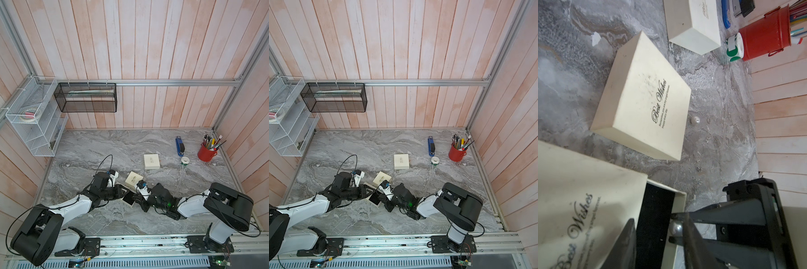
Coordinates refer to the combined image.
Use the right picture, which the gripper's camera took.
what correction lines the end effector up with the shut cream box near (646, 100)? horizontal and vertical Answer: 1.0 centimeters to the left; 5.9 centimeters up
What's the along-axis gap between the gripper tips and the shut cream box near (646, 100)? Answer: About 5.6 centimeters
